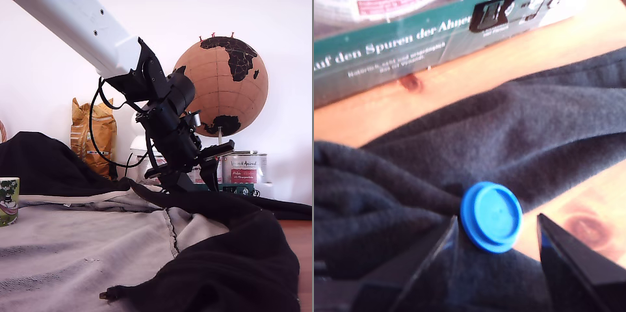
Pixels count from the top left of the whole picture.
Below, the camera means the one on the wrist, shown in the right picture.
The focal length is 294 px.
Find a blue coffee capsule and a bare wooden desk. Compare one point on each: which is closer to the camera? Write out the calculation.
Blue coffee capsule: at (491, 216), depth: about 13.9 cm
Bare wooden desk: at (599, 214), depth: about 18.4 cm
Depths: 13.9 < 18.4
Closer to the camera: blue coffee capsule
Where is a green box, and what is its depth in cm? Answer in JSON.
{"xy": [371, 61], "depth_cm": 15.1}
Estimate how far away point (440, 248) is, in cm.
10.2
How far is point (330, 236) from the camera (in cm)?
10.9
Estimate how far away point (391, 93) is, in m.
0.177
